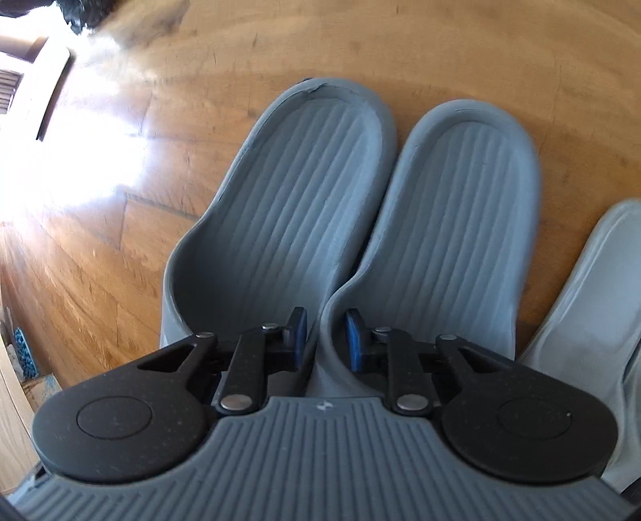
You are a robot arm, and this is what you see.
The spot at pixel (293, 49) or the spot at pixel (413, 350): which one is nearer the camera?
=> The spot at pixel (413, 350)
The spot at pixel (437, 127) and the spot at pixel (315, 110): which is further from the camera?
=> The spot at pixel (315, 110)
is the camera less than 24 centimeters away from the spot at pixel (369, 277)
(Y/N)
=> Y
